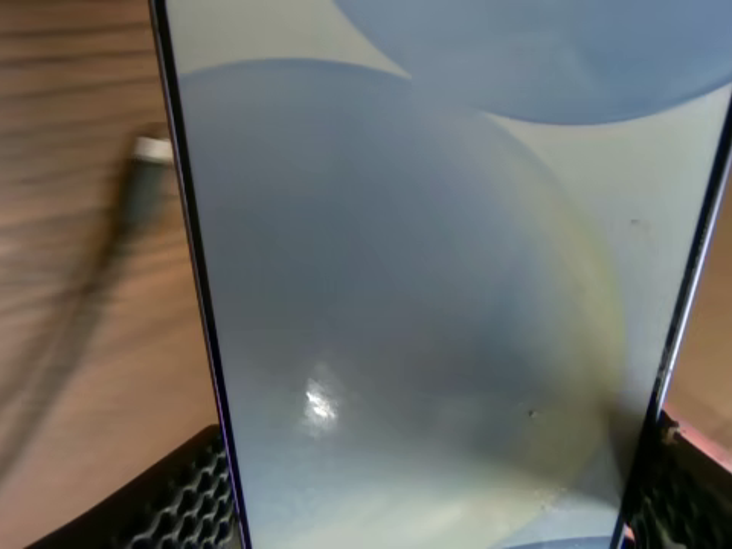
Query: Based on this photo, what's the distance between the spot at (43, 83) and the spot at (263, 305) in metres?
Result: ~0.088 m
Query: How far does the camera sit from the spot at (263, 305) in metres?
Result: 0.079 m, roughly.
Query: From where this photo was taken, how far away is the spot at (327, 514) in metres?
Result: Roughly 0.093 m from the viewpoint.
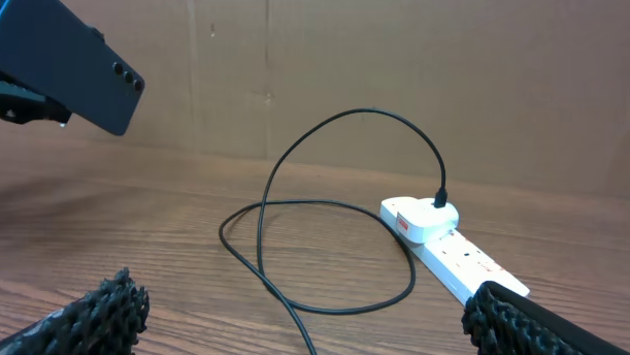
Query: Based on this photo, what's the distance between the spot at (11, 322) and the spot at (490, 254) in metres?
Result: ~0.504 m
Query: How far does the camera sit from the spot at (11, 322) in metres?
Result: 0.295 m, roughly.
Query: From where this photo was taken, how far away is the spot at (178, 175) in metres?
Result: Roughly 0.569 m from the viewpoint.
